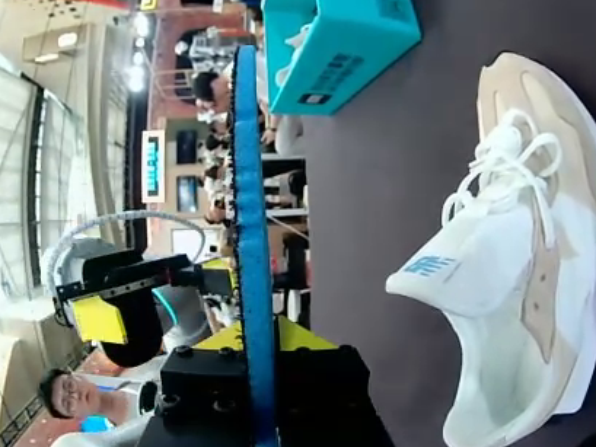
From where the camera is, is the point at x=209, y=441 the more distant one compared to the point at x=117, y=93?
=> no
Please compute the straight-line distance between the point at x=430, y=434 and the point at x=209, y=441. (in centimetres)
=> 41.9 cm
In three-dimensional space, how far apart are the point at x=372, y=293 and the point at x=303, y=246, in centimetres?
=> 206.3 cm
